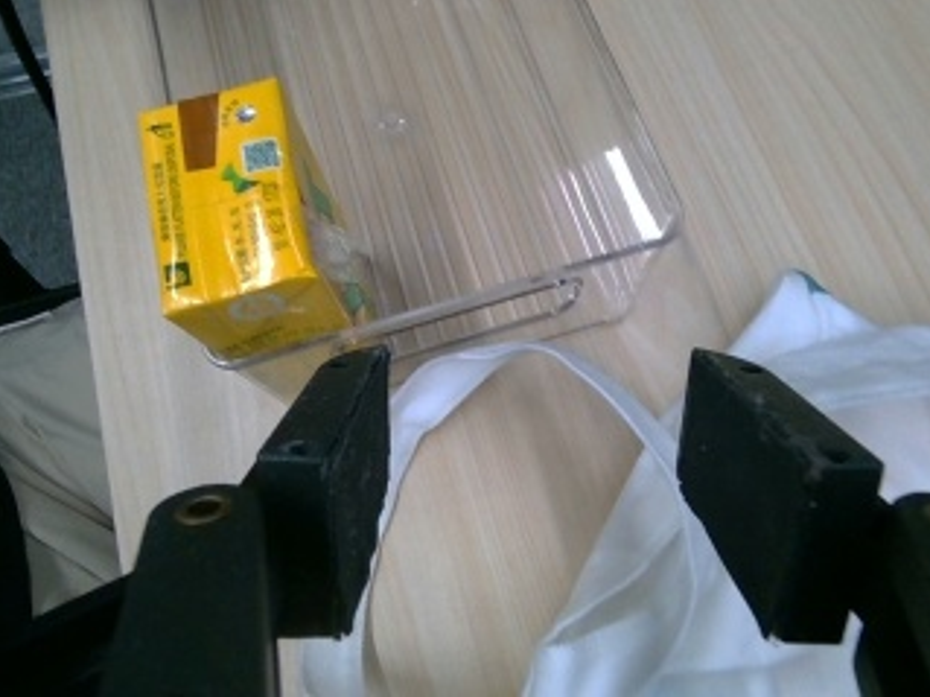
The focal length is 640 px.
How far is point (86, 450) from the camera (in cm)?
34.8
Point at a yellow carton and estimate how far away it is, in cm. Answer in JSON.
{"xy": [240, 193], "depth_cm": 16.5}
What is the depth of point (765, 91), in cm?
30.7
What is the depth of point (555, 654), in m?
0.184
